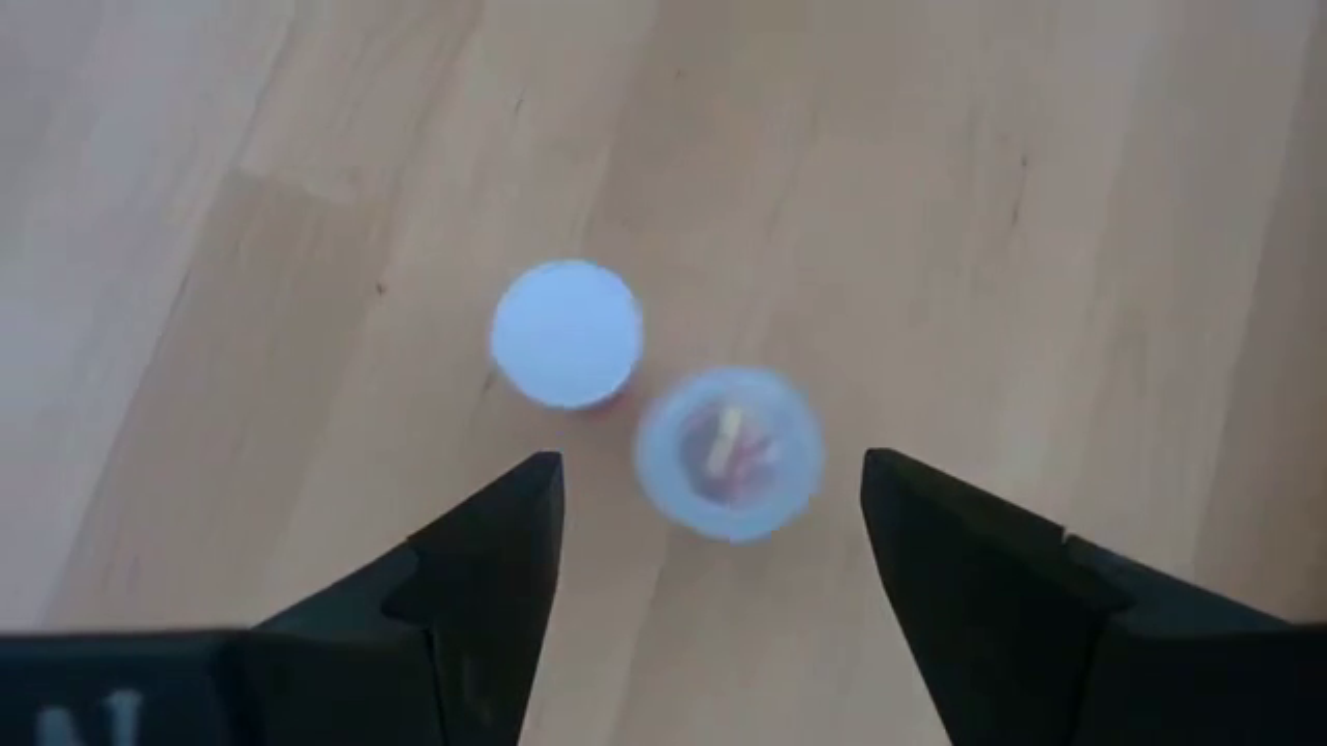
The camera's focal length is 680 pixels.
the white cap at (569, 328) real width: 2.6 centimeters
the white cap at (569, 328) depth: 11.9 centimeters
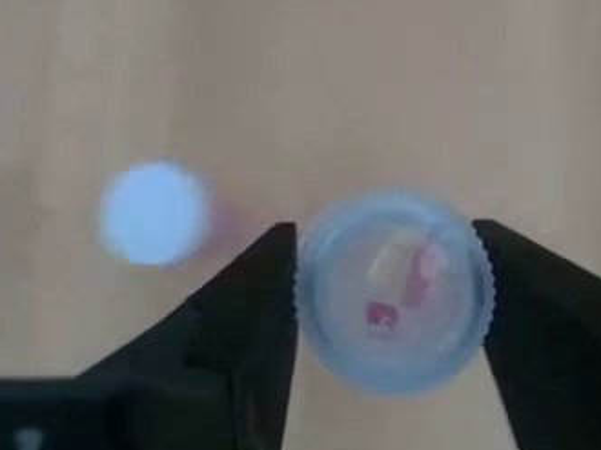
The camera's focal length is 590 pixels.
the white cap depth: 15.2 centimeters
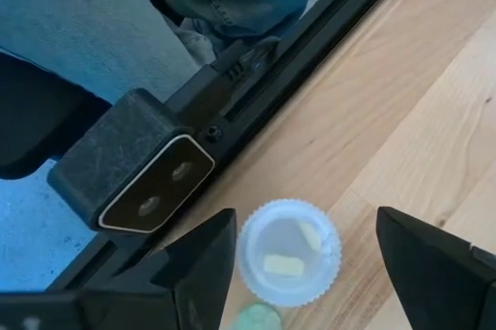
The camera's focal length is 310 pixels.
the white cap depth: 9.2 centimeters
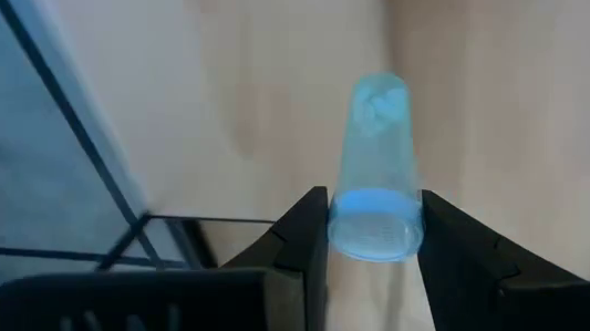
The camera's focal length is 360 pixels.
the pale blue bottle depth: 8.5 centimeters
